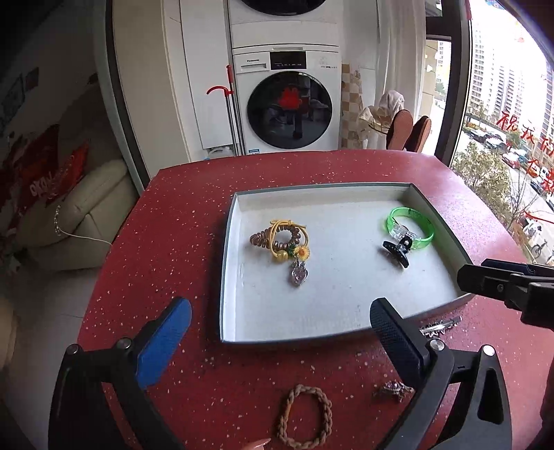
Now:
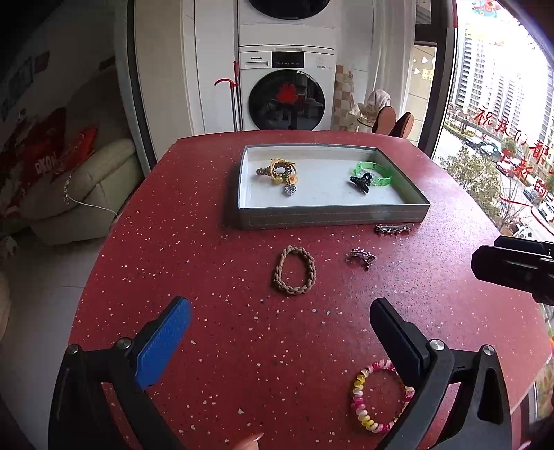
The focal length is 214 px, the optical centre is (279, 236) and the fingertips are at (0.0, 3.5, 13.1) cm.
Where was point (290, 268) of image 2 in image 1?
[299, 415]
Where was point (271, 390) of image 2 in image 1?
out of view
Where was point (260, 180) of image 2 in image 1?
[256, 253]
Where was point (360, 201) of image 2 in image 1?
[396, 284]
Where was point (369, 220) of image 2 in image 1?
[411, 318]
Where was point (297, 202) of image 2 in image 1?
[310, 296]
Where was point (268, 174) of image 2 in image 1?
[267, 246]
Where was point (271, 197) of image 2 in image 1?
[273, 287]
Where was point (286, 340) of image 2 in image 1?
out of view
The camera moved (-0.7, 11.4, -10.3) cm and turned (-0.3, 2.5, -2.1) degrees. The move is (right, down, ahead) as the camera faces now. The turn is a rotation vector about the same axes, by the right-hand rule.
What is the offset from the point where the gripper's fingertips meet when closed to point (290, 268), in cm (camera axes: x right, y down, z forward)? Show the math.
In image 1: (299, 415)
Lens distortion: too large to triangulate
Depth by eye ≈ 23.7 cm
Right of the camera = (x - centre x) × depth / focal length = (290 - 279) × 23.7 / 214 = 1.2 cm
Down from the camera = (y - centre y) × depth / focal length = (268 - 236) × 23.7 / 214 = 3.5 cm
From the fingertips = (right, down, depth) - fingertips = (1.2, 3.5, 23.7) - (0.0, 3.5, 13.1) = (1.2, 0.0, 10.6) cm
Between the fingers? no
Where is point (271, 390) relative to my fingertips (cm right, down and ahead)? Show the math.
In image 1: out of view, so can't triangulate
Depth by eye ≈ 14.7 cm
Right of the camera ≈ -0.7 cm
Down from the camera ≈ 13.1 cm
From the fingertips = (right, down, depth) - fingertips = (-0.7, 13.1, 14.7) - (0.0, 3.5, 13.1) = (-0.7, 9.6, 1.6) cm
Between the fingers? no
